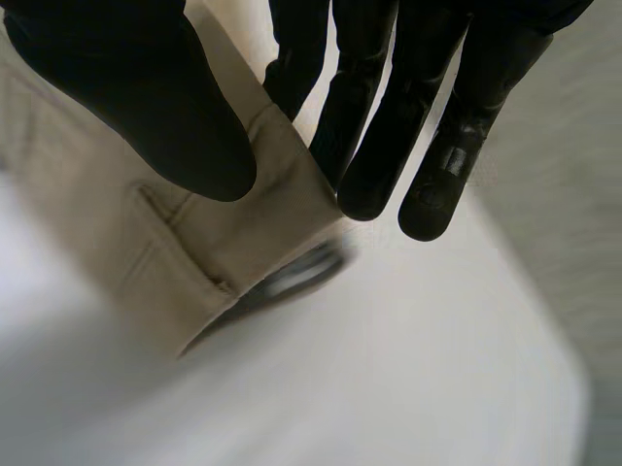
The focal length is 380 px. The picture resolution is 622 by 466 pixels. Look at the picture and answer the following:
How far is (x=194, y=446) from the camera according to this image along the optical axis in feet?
0.897

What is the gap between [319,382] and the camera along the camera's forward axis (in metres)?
0.350

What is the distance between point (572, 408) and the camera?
0.572 meters

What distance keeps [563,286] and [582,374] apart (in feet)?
0.479

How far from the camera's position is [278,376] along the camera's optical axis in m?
0.330

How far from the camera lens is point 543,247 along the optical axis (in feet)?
2.098

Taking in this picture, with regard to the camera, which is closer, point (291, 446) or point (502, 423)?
point (291, 446)

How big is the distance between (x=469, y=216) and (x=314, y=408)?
42.9 cm

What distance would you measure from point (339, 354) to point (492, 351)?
25.6cm

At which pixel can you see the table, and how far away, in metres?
[437, 369], 0.437 metres

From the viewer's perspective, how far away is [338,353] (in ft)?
1.217

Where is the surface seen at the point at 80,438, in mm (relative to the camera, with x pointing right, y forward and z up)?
(-144, 240, -132)

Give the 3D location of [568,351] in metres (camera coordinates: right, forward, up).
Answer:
(0.433, 0.630, -0.203)

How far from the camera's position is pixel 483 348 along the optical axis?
49.7cm

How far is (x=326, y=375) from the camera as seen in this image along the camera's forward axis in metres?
0.356

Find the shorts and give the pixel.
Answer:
(195, 244)

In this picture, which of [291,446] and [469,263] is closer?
[291,446]

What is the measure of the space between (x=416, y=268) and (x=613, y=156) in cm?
35.6

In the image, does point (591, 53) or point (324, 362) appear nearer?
point (324, 362)
